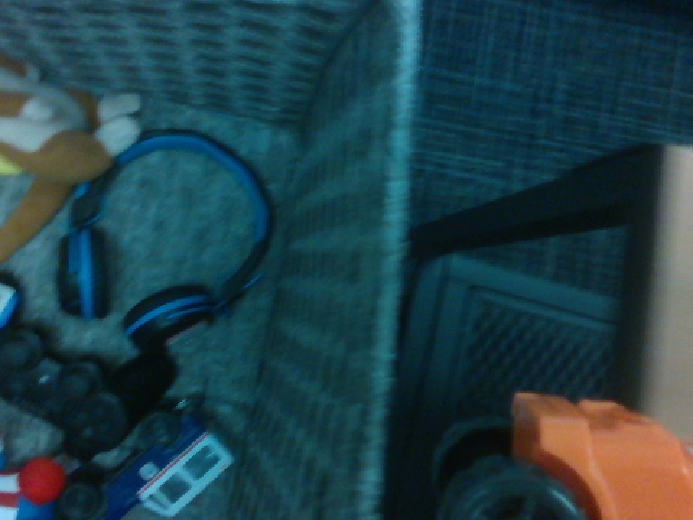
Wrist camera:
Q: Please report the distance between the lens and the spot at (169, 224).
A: Measured from the camera, the spot at (169, 224) is 65.6 centimetres away.
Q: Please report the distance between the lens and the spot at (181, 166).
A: Measured from the camera, the spot at (181, 166) is 65.7 centimetres away.
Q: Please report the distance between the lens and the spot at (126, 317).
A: Measured from the camera, the spot at (126, 317) is 63.1 centimetres away.
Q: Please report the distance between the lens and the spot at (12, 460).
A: Measured from the camera, the spot at (12, 460) is 64.2 centimetres away.
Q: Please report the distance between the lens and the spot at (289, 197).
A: Measured from the camera, the spot at (289, 197) is 66.5 centimetres away.
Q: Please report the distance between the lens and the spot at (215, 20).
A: Measured from the camera, the spot at (215, 20) is 47.4 centimetres away.
